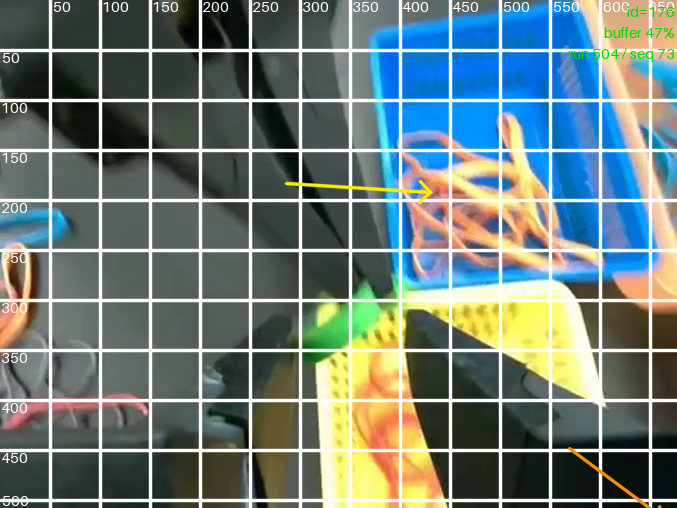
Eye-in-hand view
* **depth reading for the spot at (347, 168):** 0.093 metres
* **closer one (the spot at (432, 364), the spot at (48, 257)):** the spot at (432, 364)
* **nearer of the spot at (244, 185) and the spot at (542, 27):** the spot at (244, 185)
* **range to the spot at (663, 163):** 0.274 metres
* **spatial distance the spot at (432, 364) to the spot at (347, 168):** 0.042 metres
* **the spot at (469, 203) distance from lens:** 0.270 metres
